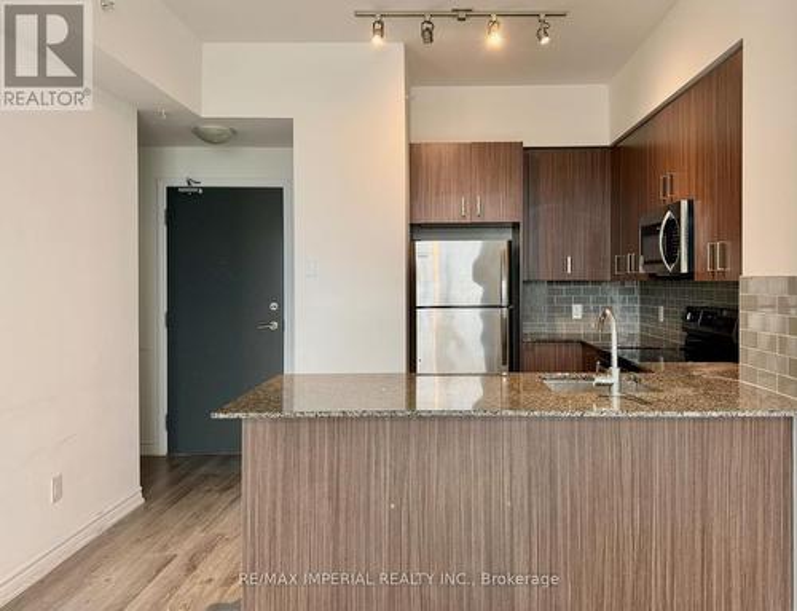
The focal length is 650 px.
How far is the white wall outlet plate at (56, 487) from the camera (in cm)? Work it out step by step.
Endpoints: (57, 475), (57, 503)
True size ≈ 13.2 cm
Size in the image = 503 − 475 = 28 px
Depth = focal length × true size ÷ size in the image = 650 × 13.2 ÷ 28 = 306.4 cm
